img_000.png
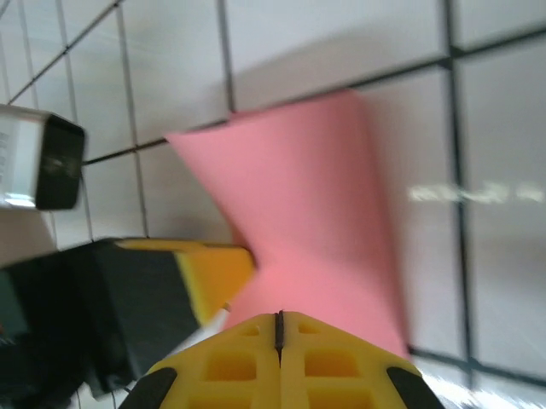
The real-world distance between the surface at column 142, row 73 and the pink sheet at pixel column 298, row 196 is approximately 14 cm.
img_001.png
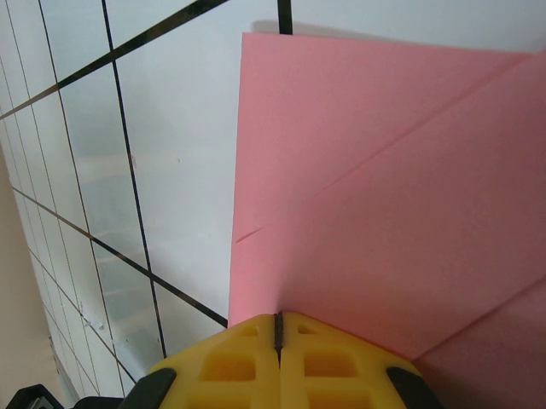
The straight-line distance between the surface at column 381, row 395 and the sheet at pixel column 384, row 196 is 3 cm.
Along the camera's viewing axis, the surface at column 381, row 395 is 6 cm out.
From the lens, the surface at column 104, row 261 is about 22 cm away.
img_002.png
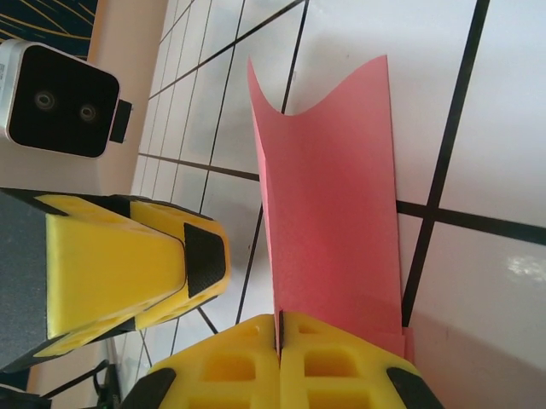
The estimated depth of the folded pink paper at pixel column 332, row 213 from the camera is 13 cm.
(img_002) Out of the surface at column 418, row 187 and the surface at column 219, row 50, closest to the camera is the surface at column 418, row 187.
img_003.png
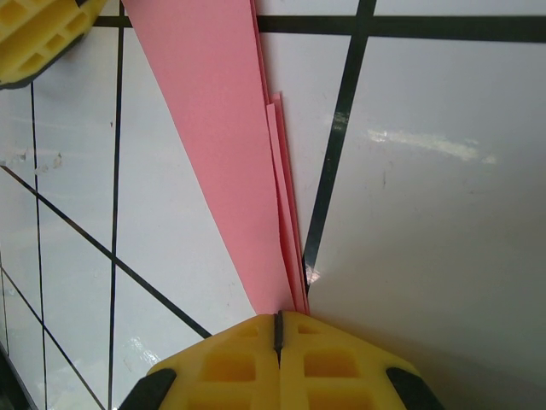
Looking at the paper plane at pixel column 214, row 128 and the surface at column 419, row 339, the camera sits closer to the surface at column 419, row 339.
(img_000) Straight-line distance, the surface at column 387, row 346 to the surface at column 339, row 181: 7 cm.
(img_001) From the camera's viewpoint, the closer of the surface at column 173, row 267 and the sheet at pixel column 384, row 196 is the sheet at pixel column 384, row 196.
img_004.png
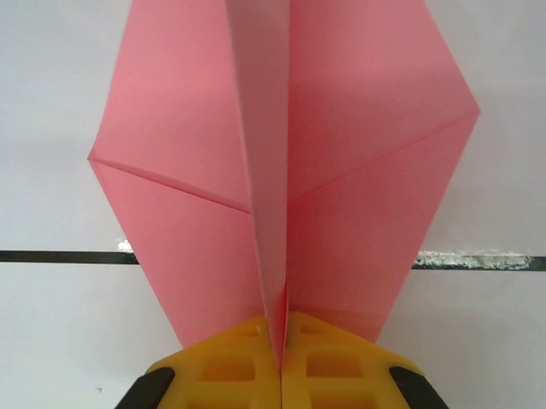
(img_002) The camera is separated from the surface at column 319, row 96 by 15 cm.
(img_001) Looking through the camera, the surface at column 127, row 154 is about 15 cm away.
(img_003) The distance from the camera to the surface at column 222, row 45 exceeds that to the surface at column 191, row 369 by 3 cm.
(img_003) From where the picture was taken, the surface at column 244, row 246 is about 10 cm away.
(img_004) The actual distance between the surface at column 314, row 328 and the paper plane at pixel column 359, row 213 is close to 3 cm.
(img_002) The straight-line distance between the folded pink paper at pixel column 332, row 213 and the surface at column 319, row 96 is 6 cm.
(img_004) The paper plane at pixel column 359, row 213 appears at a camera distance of 10 cm.
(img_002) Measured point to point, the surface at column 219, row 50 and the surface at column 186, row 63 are 12 cm apart.
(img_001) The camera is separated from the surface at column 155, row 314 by 17 cm.
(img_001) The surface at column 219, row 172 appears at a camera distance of 10 cm.
